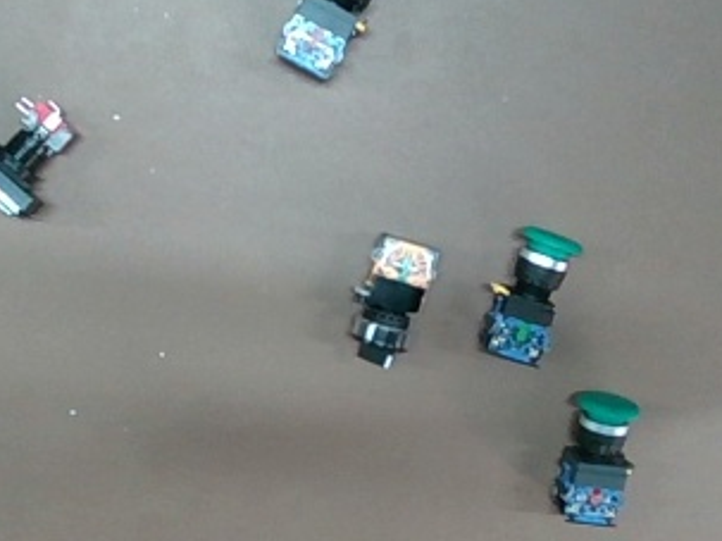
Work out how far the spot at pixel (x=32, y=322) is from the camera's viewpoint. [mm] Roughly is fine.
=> 547 mm
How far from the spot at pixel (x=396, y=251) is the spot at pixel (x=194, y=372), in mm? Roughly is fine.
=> 145 mm
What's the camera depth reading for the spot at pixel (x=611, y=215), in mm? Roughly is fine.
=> 569 mm
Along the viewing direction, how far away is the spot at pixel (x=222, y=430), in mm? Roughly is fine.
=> 566 mm
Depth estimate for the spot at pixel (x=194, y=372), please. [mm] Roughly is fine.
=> 560 mm
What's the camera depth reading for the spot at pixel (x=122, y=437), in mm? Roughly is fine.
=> 561 mm
